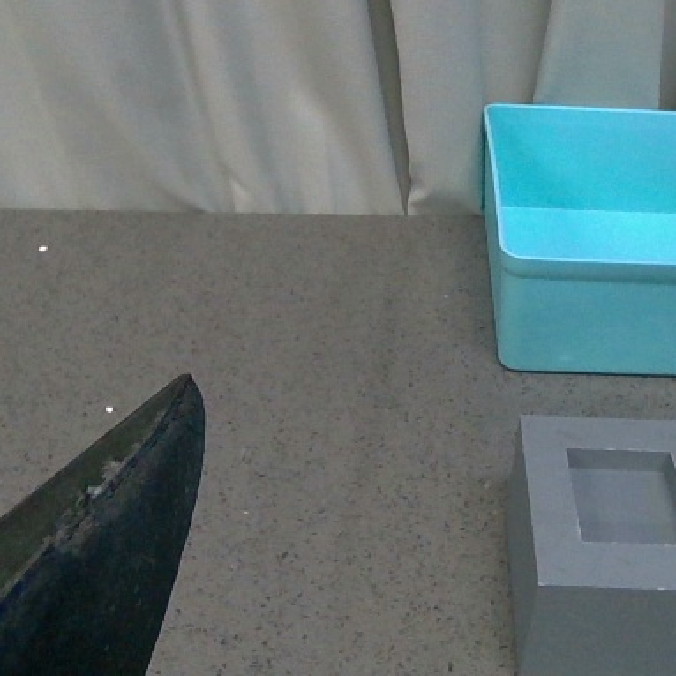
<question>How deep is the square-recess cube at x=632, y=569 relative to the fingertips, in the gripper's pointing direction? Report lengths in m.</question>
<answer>0.104 m.</answer>
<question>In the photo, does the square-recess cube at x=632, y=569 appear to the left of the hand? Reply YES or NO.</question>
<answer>NO.</answer>
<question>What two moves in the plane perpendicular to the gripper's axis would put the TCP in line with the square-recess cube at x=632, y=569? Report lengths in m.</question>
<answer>0.075 m right, then 0.181 m down.</answer>
